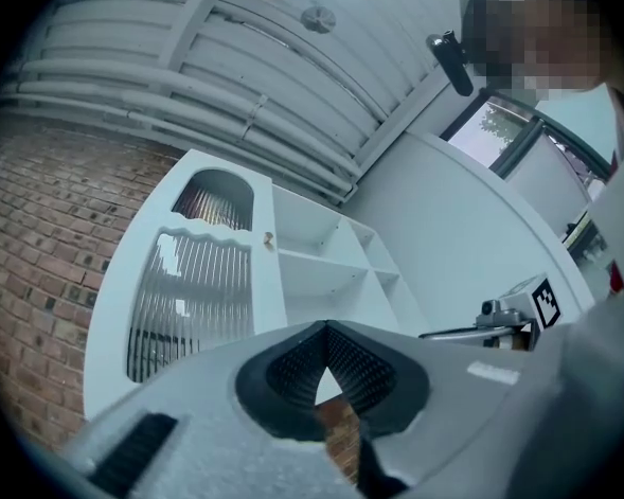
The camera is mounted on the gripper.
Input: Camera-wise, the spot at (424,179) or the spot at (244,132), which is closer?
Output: the spot at (244,132)
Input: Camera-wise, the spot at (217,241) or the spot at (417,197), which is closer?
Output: the spot at (217,241)
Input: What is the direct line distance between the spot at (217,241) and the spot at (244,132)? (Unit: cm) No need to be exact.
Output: about 91 centimeters
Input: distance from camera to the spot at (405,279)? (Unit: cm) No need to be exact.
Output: about 104 centimeters
